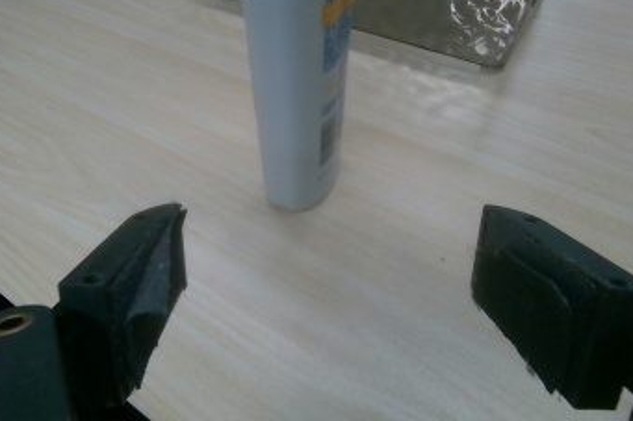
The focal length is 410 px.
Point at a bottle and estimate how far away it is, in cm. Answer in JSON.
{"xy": [297, 8], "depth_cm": 12.8}
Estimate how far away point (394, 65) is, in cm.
28.9
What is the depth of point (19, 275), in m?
0.19
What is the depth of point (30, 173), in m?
0.23
